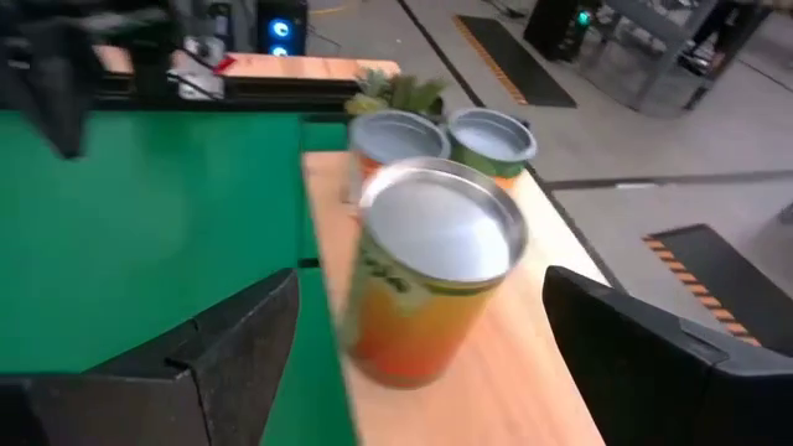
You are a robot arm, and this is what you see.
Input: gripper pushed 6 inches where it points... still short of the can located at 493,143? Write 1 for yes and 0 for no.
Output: 1
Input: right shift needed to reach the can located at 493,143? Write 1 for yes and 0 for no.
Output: 1
